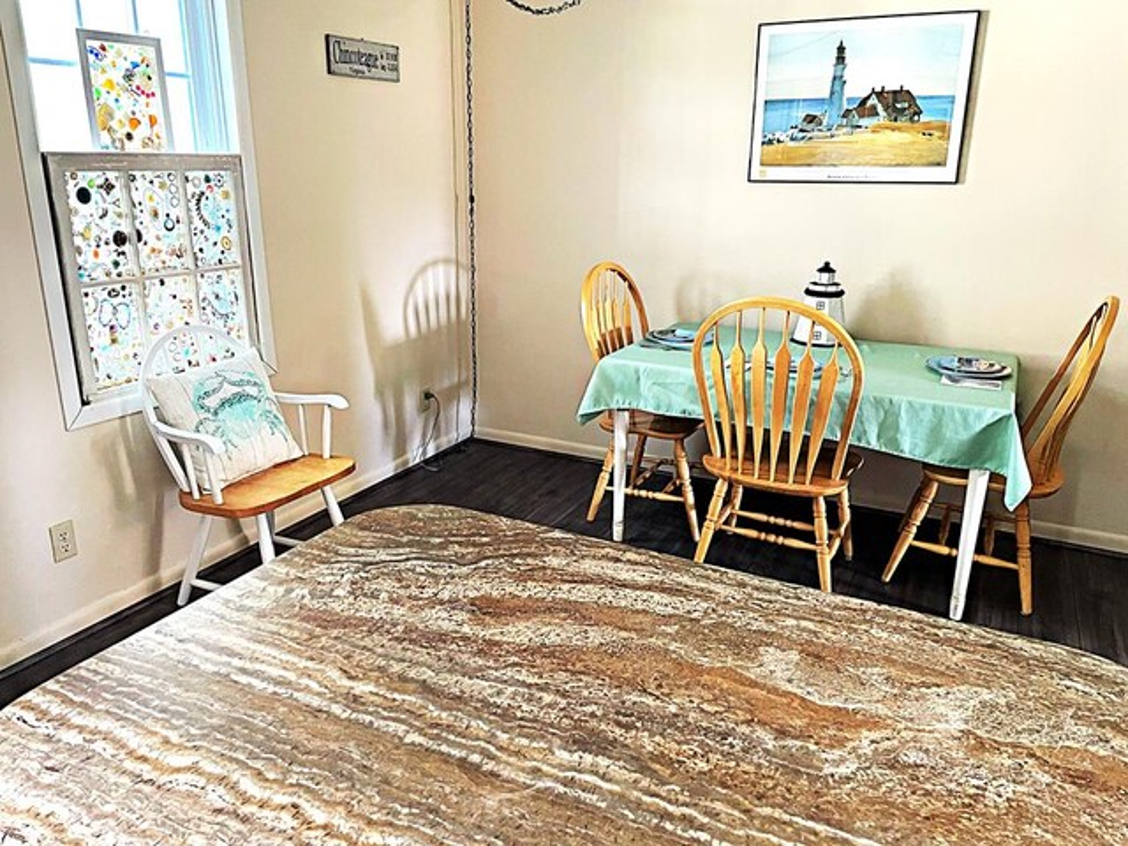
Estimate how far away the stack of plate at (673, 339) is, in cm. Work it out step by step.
Endpoints: (645, 336), (694, 338)
Physical size ≈ 18.9 cm
Apparent size = √((694 − 645)² + (338 − 336)²) = 49 px
Focal length ≈ 850 px
Depth = focal length × physical size ÷ apparent size = 850 × 18.9 ÷ 49 = 327.9 cm
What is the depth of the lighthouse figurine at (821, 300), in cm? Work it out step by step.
Endpoints: (827, 260), (804, 344)
Physical size ≈ 31.3 cm
Apparent size = √((827 − 804)² + (344 − 260)²) = 87 px
Depth = focal length × physical size ÷ apparent size = 850 × 31.3 ÷ 87 = 305.8 cm
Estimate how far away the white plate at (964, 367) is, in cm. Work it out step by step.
Endpoints: (926, 363), (1011, 371)
Physical size ≈ 28.3 cm
Apparent size = √((1011 − 926)² + (371 − 363)²) = 85 px
Depth = focal length × physical size ÷ apparent size = 850 × 28.3 ÷ 85 = 283.0 cm
